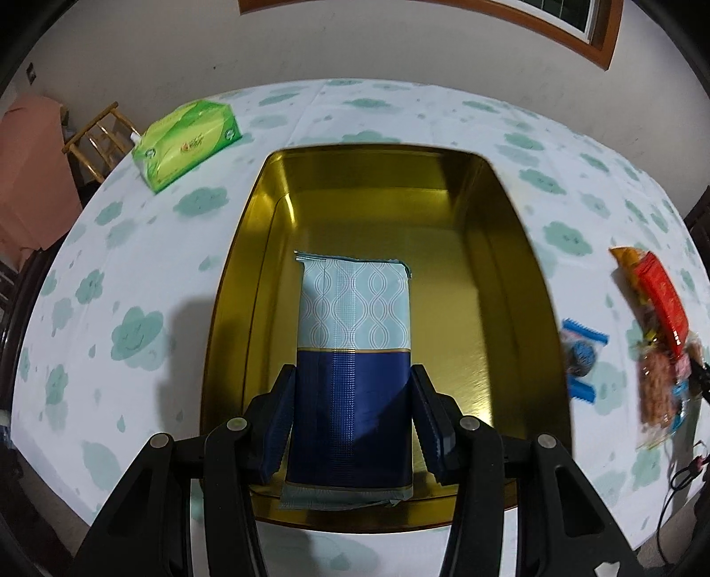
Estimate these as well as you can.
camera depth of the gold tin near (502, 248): 7 inches.
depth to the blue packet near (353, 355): 4 inches.
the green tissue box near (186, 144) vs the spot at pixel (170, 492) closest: The spot at pixel (170, 492).
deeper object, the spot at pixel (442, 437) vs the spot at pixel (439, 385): The spot at pixel (439, 385).
